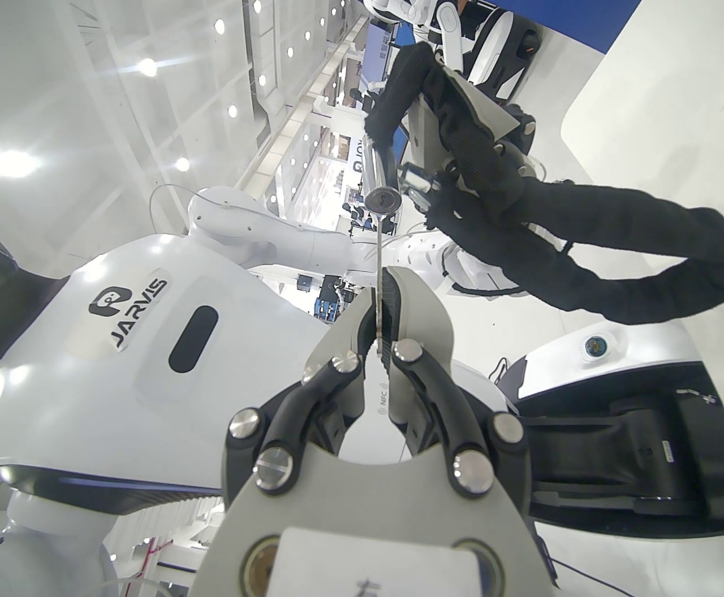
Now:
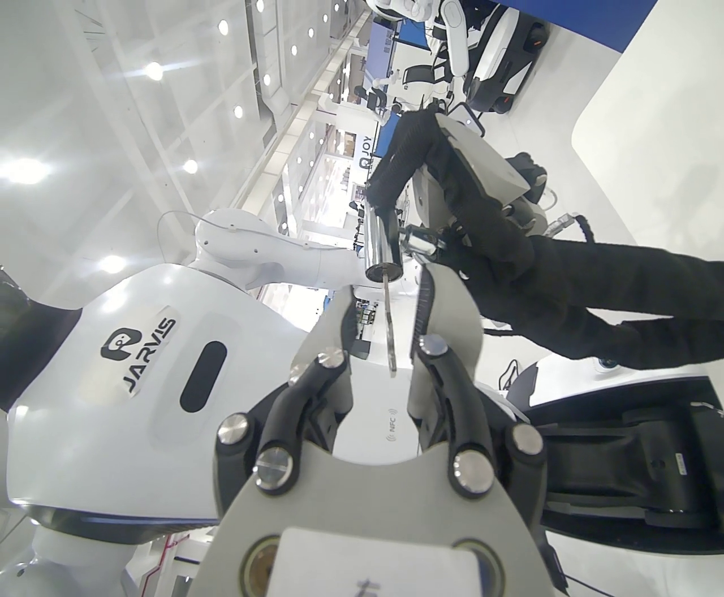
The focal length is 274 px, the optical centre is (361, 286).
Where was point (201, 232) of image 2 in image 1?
[194, 208]
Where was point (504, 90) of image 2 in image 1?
[497, 95]
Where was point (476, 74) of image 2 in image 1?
[470, 79]
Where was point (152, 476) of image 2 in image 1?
[136, 434]
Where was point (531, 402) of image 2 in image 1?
[520, 394]
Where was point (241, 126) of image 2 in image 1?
[235, 125]
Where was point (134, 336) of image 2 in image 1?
[124, 294]
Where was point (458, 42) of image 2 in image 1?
[453, 46]
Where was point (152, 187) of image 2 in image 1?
[143, 183]
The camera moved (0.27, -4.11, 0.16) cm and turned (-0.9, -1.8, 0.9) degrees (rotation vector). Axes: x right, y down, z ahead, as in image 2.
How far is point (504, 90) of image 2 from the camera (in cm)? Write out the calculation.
Match in image 1: (497, 95)
Lens distortion: too large to triangulate
Depth ≈ 166.6 cm
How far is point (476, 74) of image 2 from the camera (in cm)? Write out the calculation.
Match in image 1: (470, 79)
Lens distortion: too large to triangulate
Depth ≈ 171.9 cm
